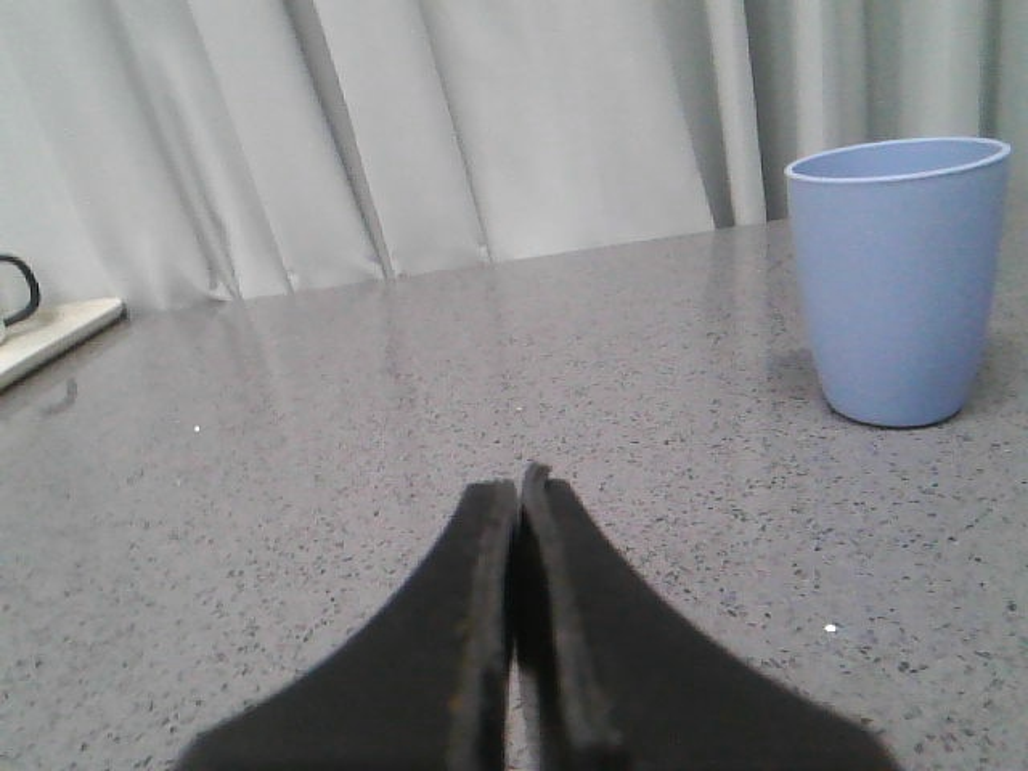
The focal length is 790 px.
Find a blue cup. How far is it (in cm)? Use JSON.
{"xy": [897, 220], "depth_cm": 28.2}
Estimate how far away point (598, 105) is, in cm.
64.1
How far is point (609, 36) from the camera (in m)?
0.618
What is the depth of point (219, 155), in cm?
67.5
